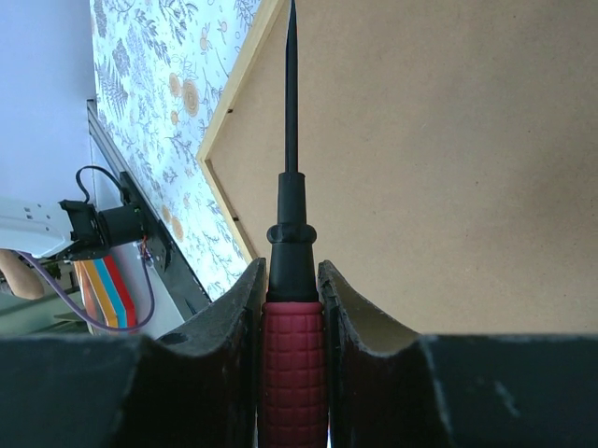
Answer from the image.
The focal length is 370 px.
What's farther from the viewpoint: pixel (527,100) or pixel (305,114)?
pixel (305,114)
In three-dimensional space, how far apart are pixel (527,100) and pixel (291,117) (cm)?
10.5
Taking depth into account, what's the distance between pixel (305,114) and pixel (148,196) (cm)?
42.2
Estimate how far from the lens pixel (291,117) is. In cm, please.
12.6
From the camera, how far is pixel (119,145) (cm)?
64.8
